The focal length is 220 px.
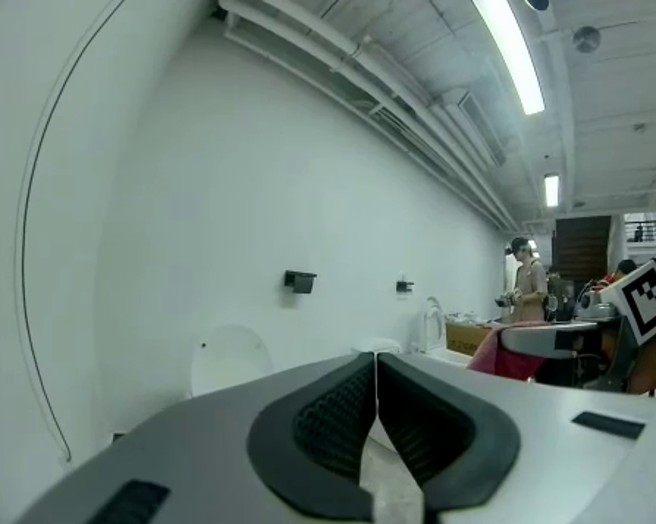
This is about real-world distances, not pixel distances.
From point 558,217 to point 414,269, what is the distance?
3.850 metres

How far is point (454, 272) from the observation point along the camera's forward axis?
259.3cm

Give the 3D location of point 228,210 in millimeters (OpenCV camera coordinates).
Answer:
(-551, -272, 1183)

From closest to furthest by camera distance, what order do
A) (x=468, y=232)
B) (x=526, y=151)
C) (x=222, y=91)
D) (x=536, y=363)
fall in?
(x=536, y=363), (x=222, y=91), (x=526, y=151), (x=468, y=232)

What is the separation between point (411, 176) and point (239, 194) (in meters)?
1.705

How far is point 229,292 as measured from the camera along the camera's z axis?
119.0 centimetres

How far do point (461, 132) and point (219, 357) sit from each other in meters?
2.525

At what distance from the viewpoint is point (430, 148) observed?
79.58 inches

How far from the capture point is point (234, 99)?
3.759 feet

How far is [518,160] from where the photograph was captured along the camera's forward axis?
1982 millimetres

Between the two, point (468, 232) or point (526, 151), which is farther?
point (468, 232)

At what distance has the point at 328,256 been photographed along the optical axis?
1.539m

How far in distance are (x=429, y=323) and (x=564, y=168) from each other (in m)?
2.748

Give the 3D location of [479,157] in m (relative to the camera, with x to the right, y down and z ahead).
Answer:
(1.673, -1.189, 1.967)

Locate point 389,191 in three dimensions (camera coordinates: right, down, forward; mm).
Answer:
(548, -646, 1895)

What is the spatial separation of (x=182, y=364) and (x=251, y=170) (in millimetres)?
1109

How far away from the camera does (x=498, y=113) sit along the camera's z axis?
1465 millimetres

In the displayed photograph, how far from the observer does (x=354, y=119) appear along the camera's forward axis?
1672mm

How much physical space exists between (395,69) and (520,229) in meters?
4.379

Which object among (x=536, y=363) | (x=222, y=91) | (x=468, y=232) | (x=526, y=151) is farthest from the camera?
(x=468, y=232)

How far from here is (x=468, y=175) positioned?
2215mm

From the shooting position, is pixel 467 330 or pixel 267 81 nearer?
pixel 267 81

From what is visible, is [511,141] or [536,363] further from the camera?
[511,141]
